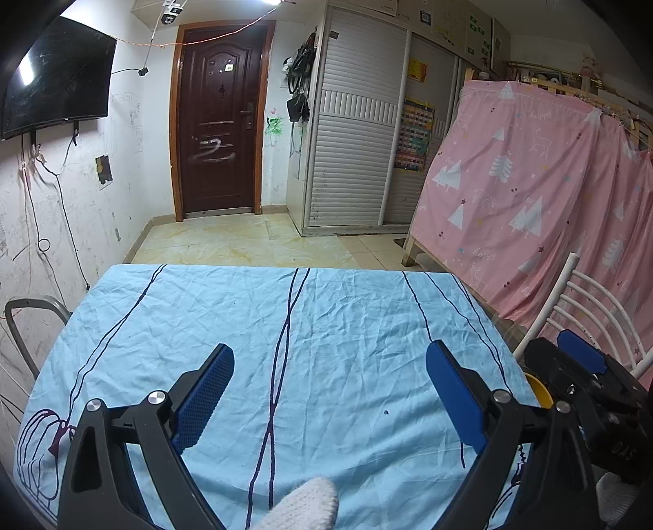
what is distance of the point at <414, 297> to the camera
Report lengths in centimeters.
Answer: roughly 33.1 cm
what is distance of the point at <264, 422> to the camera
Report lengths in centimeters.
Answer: roughly 17.2 cm
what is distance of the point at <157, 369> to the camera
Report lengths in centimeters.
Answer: roughly 19.0 cm
